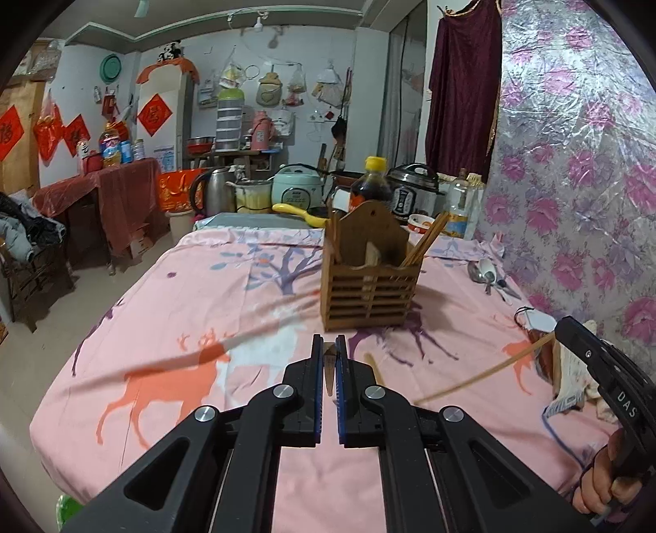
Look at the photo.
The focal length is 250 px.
| the spot at (x=415, y=203) depth | 100 centimetres |
| closer: the spot at (x=138, y=197) or the spot at (x=491, y=295) | the spot at (x=491, y=295) |
| estimated depth of the spot at (x=329, y=137) | 226 centimetres |
| the spot at (x=304, y=109) depth (from camera) | 208 centimetres |
| foreground pick, the spot at (x=263, y=96) vs the spot at (x=406, y=174) | the spot at (x=406, y=174) |
